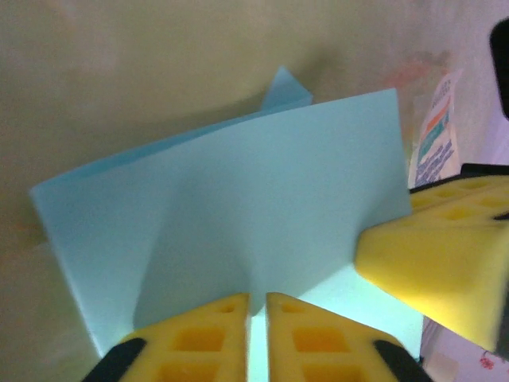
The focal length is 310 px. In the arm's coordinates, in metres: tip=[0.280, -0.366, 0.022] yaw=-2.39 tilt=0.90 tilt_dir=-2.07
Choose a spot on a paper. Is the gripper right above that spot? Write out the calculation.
Paper: at (239, 183)
Where the gripper would land: (258, 288)
Offset right in the picture ≈ -0.009 m
Offset up in the picture ≈ 0.034 m
Picture right, in the arm's axes = (cos(yaw), sin(yaw)) = (cos(-2.39), sin(-2.39)) = (-0.731, -0.683)
Picture up, in the arm's axes = (-sin(yaw), cos(yaw)) = (0.683, -0.731)
Move = offset right * picture right + offset up * picture up = -0.009 * (-0.731, -0.683) + 0.034 * (0.683, -0.731) = (0.030, -0.019) m
Target = tip + move = (0.280, -0.366) + (0.030, -0.019) = (0.310, -0.385) m
Length of the move = sqrt(0.030^2 + (-0.019)^2) = 0.036 m
Lined up (within 0.02 m)? 0.036 >= 0.02, so no
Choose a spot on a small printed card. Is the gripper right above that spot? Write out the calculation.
Small printed card: at (433, 135)
Where the gripper would land: (258, 288)
Offset right in the picture ≈ 0.194 m
Offset up in the picture ≈ 0.035 m
Picture right, in the arm's axes = (cos(yaw), sin(yaw)) = (cos(-2.39), sin(-2.39)) = (-0.731, -0.683)
Picture up, in the arm's axes = (-sin(yaw), cos(yaw)) = (0.683, -0.731)
Move = offset right * picture right + offset up * picture up = 0.194 * (-0.731, -0.683) + 0.035 * (0.683, -0.731) = (-0.118, -0.158) m
Target = tip + move = (0.280, -0.366) + (-0.118, -0.158) = (0.162, -0.524) m
Length of the move = sqrt((-0.118)^2 + (-0.158)^2) = 0.197 m
Lined up (within 0.02 m)? 0.197 >= 0.02, so no
